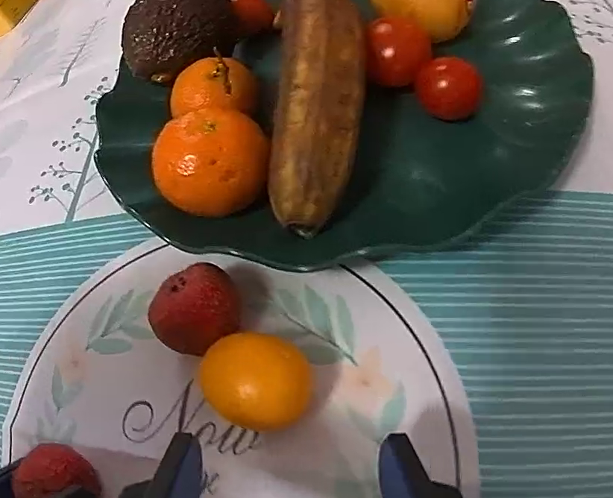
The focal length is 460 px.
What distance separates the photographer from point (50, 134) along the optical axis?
27.2 cm

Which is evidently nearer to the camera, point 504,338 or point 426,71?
point 504,338

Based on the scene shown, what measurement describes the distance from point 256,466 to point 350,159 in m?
0.11

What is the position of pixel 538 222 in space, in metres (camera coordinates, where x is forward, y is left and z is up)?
(0.162, -0.090, 0.013)

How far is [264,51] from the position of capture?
9.37 inches

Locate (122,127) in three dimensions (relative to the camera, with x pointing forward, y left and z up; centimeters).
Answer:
(21.3, 9.2, 6.4)

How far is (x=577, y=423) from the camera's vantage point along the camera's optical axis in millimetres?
125

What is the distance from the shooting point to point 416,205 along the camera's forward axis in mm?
164

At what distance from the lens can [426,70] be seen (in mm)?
177

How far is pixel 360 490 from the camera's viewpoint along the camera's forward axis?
0.431 feet

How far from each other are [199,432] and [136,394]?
0.03 meters

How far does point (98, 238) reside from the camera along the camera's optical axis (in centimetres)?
21.1

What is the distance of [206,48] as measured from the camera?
0.657ft

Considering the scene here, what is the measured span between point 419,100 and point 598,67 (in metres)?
0.12

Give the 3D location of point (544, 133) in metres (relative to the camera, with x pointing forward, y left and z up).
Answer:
(0.156, -0.091, 0.048)

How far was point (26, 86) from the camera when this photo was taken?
0.33 meters

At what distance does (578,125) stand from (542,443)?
0.380 feet

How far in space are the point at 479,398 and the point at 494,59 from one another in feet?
0.52

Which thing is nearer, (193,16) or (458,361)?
(458,361)

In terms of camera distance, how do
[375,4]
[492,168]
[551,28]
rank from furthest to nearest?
[375,4] > [551,28] > [492,168]

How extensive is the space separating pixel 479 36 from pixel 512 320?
0.15m

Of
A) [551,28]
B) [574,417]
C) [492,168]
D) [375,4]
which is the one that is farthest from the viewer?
[375,4]

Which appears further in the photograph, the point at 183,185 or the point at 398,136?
the point at 398,136
